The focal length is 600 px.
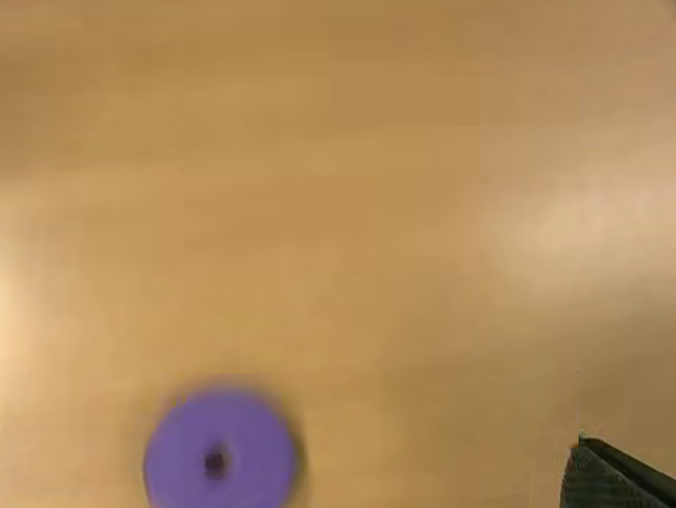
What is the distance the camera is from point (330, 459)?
324 mm

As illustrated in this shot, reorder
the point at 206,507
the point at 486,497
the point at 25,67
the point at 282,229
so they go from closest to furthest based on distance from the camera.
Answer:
the point at 206,507
the point at 486,497
the point at 282,229
the point at 25,67

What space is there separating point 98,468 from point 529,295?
0.270 metres

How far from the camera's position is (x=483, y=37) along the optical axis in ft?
1.543

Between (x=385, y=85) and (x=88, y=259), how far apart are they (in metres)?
0.239

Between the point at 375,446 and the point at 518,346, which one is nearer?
the point at 375,446

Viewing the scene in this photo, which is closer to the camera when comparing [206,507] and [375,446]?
[206,507]

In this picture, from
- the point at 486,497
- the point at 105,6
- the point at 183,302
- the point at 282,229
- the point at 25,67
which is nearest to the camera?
the point at 486,497

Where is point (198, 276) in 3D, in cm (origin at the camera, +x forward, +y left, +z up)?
(35.7, 8.4, -1.4)

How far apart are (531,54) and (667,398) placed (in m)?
0.259

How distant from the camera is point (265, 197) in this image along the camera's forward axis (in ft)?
1.266

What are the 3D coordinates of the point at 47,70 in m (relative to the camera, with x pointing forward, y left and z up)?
(0.406, 0.207, 0.131)

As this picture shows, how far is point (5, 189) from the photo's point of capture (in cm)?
36.3

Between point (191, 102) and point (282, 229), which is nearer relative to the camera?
point (282, 229)

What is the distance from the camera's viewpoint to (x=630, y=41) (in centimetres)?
48.8

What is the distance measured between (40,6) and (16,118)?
0.105 metres

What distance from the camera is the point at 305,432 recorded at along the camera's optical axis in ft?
1.075

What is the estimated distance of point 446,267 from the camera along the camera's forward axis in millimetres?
382

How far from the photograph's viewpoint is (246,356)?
0.341 metres

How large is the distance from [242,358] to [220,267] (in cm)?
5.8

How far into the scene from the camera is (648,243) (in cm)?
41.0

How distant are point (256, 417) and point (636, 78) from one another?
0.379 meters

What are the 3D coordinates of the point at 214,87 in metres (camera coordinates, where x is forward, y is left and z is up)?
(0.418, 0.088, 0.118)
